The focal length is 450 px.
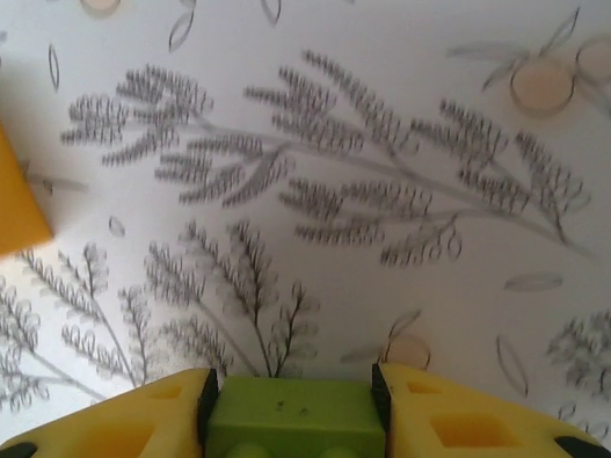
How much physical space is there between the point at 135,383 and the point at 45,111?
64mm

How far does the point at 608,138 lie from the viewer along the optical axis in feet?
0.288

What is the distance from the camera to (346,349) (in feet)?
0.325

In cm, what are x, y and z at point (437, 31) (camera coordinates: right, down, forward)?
(2.5, -3.8, 8.6)

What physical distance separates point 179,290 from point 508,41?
84 millimetres

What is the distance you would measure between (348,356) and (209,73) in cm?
6.6

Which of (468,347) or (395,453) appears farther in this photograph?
(468,347)

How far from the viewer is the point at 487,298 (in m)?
0.095

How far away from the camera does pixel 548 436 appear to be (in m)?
0.065

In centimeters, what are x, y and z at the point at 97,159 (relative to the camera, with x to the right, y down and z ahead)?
(-4.5, -1.5, 9.5)

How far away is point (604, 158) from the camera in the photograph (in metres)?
0.088

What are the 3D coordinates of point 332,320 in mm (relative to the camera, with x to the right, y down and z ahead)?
(6, 20, 98)

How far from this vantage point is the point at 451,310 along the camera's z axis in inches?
3.77

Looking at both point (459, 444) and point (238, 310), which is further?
point (238, 310)

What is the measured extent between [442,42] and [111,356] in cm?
9.8

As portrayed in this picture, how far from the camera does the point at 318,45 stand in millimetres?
88

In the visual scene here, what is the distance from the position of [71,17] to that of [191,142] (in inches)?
1.41

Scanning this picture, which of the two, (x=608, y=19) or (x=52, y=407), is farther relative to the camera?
(x=52, y=407)

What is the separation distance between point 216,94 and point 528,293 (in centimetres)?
7.6

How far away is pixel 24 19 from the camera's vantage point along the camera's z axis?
0.298ft

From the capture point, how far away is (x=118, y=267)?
99 mm
